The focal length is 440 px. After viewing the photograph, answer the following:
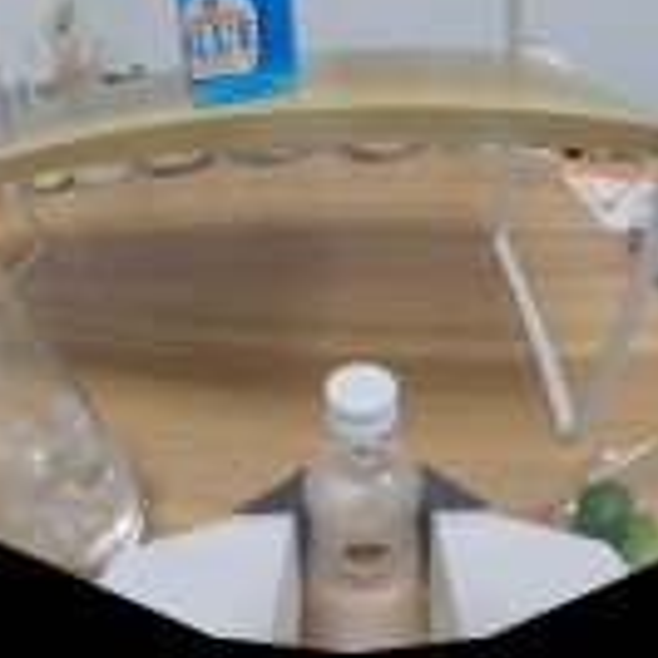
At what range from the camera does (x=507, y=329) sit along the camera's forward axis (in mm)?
263

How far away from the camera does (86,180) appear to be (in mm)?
539

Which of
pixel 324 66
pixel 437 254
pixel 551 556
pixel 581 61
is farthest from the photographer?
pixel 581 61

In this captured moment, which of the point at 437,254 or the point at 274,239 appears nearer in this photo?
the point at 437,254

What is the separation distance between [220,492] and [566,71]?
0.900 ft

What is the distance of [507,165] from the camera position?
0.291 metres

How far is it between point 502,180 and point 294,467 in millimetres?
254

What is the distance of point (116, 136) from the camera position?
0.114 metres

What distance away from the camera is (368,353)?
25.9 cm

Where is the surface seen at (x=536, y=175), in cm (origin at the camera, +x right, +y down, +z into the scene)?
(24.9, -17.8, 45.1)

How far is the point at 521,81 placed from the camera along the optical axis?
135mm

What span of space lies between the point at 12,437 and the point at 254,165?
0.504m

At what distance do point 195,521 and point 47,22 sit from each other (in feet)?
5.395

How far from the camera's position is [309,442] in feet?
0.703

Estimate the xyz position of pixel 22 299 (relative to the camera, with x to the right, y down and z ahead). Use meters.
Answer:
(-0.292, -0.016, 0.334)

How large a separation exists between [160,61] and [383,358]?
2.081 metres

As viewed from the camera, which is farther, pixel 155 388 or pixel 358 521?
pixel 155 388

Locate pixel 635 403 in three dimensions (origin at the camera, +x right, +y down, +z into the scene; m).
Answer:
(0.174, 0.050, 0.201)

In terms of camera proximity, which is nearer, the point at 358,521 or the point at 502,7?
the point at 358,521

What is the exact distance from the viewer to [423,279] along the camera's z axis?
31.2 cm

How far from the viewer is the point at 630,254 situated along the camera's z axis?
0.311 m

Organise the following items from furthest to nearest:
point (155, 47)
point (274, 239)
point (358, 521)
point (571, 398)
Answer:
1. point (155, 47)
2. point (274, 239)
3. point (571, 398)
4. point (358, 521)

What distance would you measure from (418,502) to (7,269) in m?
0.479
